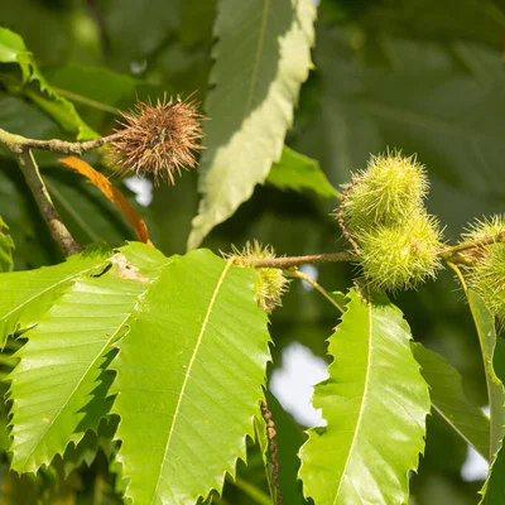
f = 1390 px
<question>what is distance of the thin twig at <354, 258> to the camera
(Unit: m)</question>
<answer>0.571 m</answer>
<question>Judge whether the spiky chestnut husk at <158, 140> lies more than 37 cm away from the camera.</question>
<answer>yes</answer>
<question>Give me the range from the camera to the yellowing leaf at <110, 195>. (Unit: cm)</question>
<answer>59.2 cm</answer>
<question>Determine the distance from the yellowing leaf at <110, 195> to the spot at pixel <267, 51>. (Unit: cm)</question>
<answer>12.9 cm</answer>
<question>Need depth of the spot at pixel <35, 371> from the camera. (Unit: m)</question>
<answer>0.525 m</answer>
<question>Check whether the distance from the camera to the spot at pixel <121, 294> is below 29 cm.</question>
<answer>no</answer>
